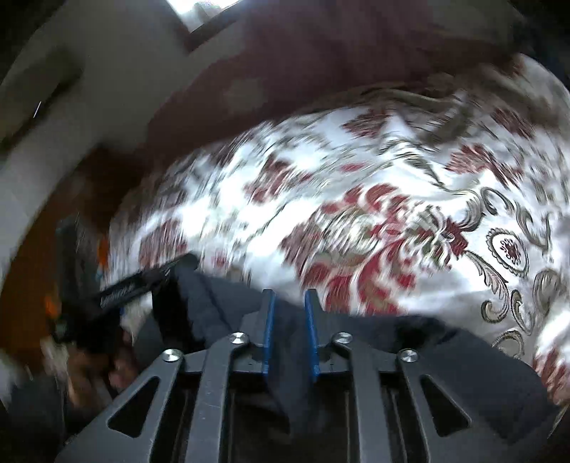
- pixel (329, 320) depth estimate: 98 millimetres
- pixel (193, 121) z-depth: 908 millimetres
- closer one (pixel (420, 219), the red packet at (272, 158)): not in view
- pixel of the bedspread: (356, 199)
